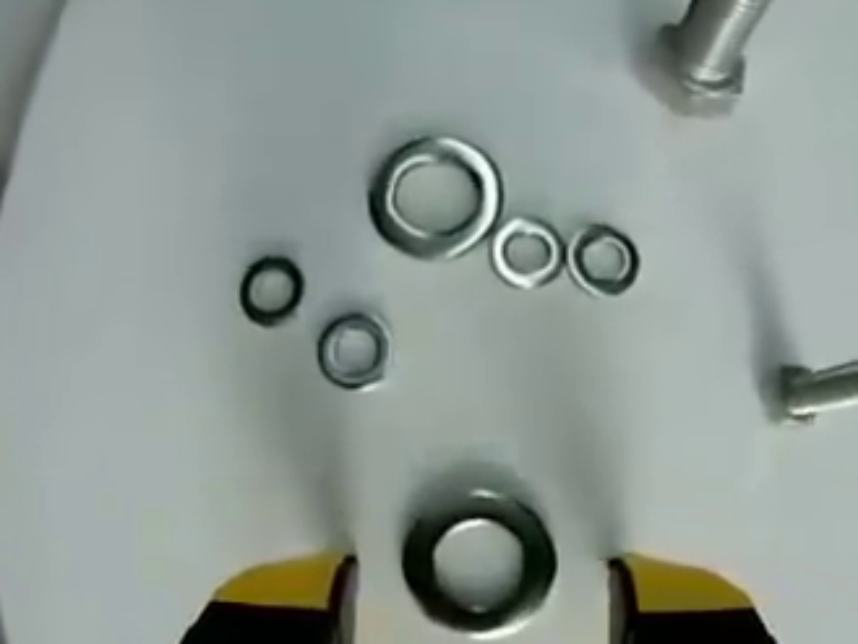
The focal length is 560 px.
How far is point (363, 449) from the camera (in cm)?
12.9
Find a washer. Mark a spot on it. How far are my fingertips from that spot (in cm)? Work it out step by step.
Where the fingertips would meet: pixel (472, 575), depth ≈ 12.5 cm
Washer: pixel (431, 152), depth ≈ 14.6 cm
Forward = object depth - fingertip depth = 14.6 - 12.5 = 2.1 cm
Right of the fingertips ≈ -1.1 cm
Down from the fingertips ≈ -10.8 cm
Distance = sqrt(forward^2 + right^2 + down^2) = sqrt(2.1^2 + (-1.1)^2 + (-10.8)^2) = 11.1 cm
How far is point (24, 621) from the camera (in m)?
0.118
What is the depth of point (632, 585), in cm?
8.8
